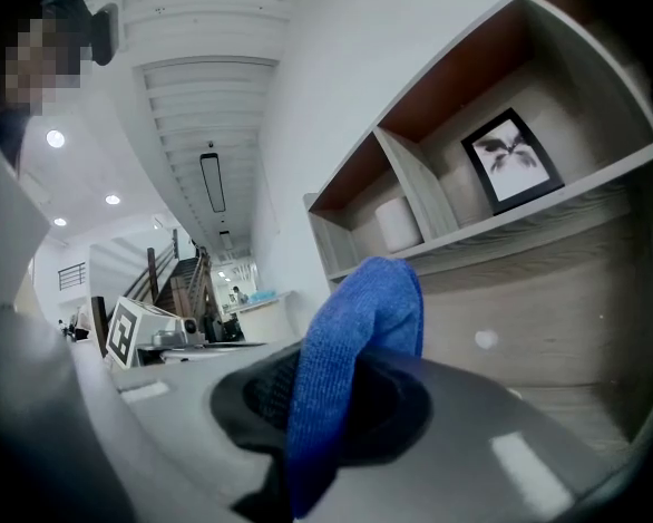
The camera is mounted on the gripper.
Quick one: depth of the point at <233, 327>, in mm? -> Approximately 3519 millimetres
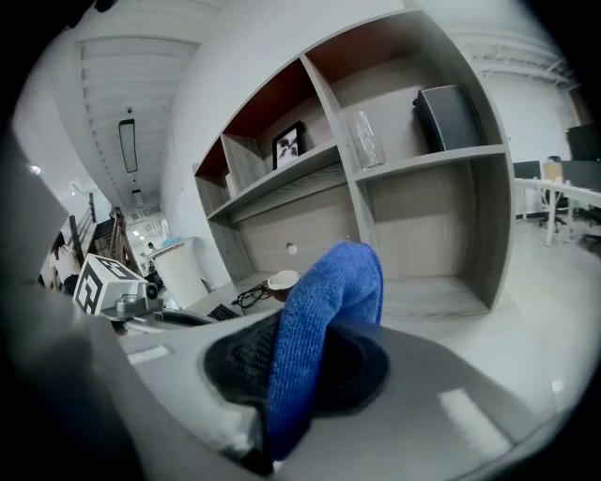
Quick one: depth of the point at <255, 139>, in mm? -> Approximately 438 millimetres
